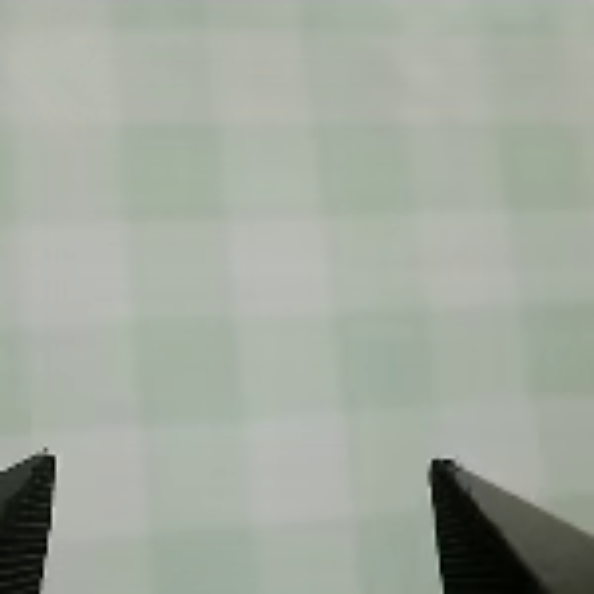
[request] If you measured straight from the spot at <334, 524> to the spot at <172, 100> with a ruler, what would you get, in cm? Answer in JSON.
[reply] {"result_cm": 17.4}
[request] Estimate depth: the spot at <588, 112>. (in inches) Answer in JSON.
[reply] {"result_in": 16.3}
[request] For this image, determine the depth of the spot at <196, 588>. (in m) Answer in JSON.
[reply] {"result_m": 0.335}
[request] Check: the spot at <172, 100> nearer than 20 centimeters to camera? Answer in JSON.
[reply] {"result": false}
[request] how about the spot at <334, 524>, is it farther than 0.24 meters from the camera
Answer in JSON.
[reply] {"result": true}
